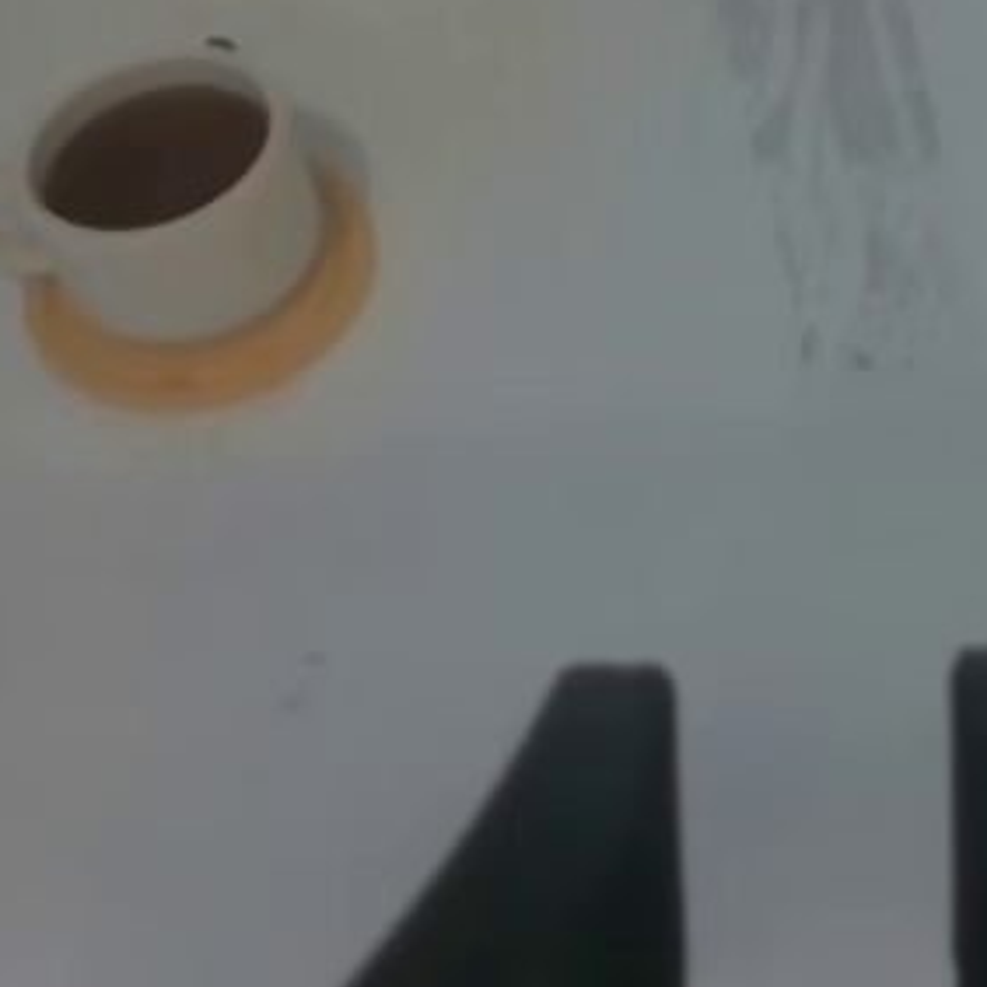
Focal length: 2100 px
A grasp on the cups at [159, 187] requires a jaw opening of about 0.052 meters.
The cups at [159, 187] is at a depth of 0.424 meters.
